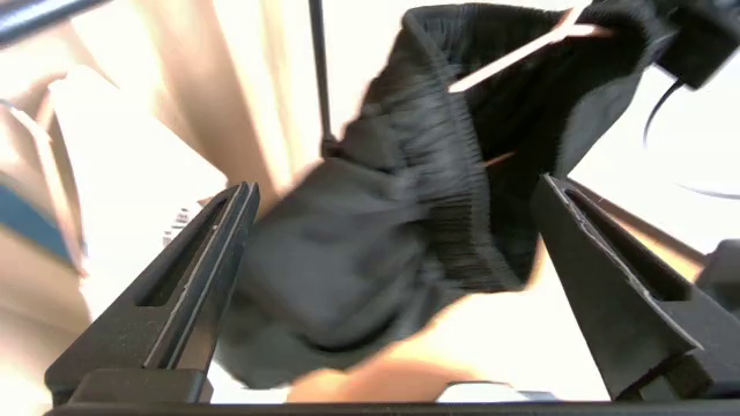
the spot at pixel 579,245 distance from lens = 0.132 m
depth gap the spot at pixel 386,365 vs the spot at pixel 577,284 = 1.100 m
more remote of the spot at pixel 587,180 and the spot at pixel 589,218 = The spot at pixel 587,180
